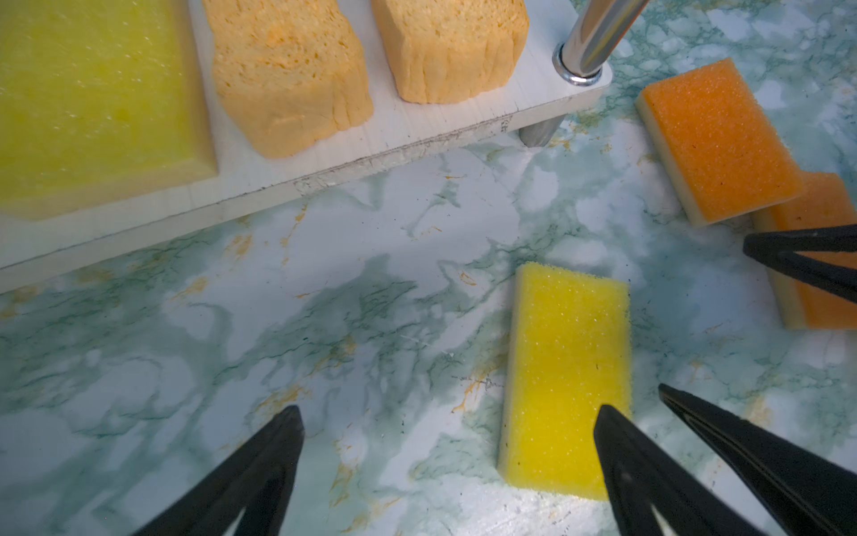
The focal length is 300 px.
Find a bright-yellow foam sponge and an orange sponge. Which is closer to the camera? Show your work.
Bright-yellow foam sponge: pixel (569, 352), depth ≈ 17.9 cm
Orange sponge: pixel (733, 170), depth ≈ 22.2 cm
Compare the depths: 17.9 < 22.2
Closer to the camera: bright-yellow foam sponge
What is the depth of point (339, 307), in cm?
18.8
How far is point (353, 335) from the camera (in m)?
0.185
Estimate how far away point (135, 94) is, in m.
0.117
